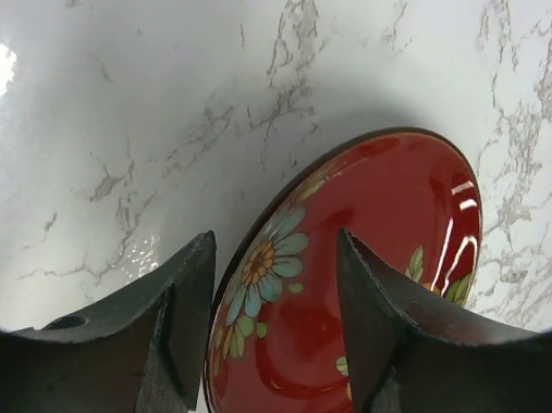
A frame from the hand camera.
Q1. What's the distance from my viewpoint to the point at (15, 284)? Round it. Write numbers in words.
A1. Fifteen centimetres.

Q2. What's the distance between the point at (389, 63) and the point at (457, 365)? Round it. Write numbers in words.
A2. Sixteen centimetres.

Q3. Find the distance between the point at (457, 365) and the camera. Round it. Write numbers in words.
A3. Five centimetres.

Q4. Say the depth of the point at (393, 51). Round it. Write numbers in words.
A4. Eighteen centimetres.

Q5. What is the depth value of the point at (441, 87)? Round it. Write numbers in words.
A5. Twenty centimetres.

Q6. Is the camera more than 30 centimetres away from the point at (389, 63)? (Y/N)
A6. N.

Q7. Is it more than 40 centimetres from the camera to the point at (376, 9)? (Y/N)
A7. N.

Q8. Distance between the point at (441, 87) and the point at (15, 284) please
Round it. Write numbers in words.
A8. Twenty centimetres.

